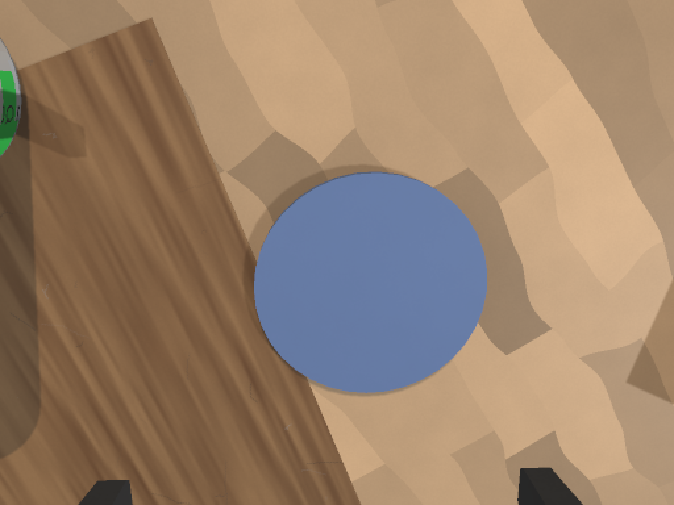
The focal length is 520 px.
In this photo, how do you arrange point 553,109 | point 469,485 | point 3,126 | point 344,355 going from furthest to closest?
1. point 469,485
2. point 344,355
3. point 553,109
4. point 3,126

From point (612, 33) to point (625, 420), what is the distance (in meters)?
0.168

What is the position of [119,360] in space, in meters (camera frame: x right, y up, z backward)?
(-0.091, -0.045, -0.216)

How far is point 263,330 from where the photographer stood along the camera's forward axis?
0.215 metres

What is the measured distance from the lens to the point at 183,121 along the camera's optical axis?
190 millimetres

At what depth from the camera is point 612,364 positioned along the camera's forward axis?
0.751ft

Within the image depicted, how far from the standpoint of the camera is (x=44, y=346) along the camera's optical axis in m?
0.212

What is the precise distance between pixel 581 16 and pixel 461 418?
0.170m

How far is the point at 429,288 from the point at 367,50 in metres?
0.094

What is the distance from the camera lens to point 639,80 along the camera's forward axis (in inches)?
7.63

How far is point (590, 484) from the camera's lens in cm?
24.7

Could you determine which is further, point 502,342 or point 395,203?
point 502,342

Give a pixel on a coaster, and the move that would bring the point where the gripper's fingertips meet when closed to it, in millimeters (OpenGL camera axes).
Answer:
(370,282), offset (16, 40, -95)

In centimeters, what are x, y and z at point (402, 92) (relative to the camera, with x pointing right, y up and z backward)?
(2.4, 5.9, -19.1)

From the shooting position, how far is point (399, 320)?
0.697ft

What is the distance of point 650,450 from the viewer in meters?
0.243

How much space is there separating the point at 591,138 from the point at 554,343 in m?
0.088

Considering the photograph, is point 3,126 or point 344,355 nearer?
point 3,126
